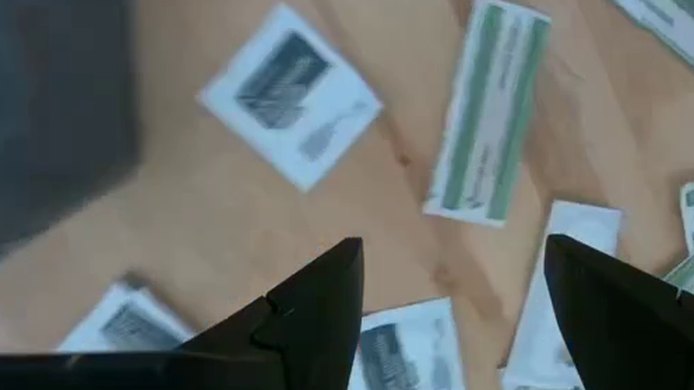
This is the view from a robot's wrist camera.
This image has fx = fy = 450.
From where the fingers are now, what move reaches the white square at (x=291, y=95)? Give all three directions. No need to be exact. Left by 0.06 metres, up by 0.02 metres, forward by 0.08 metres.
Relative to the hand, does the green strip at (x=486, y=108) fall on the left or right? Right.
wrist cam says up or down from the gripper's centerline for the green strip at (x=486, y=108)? Up.
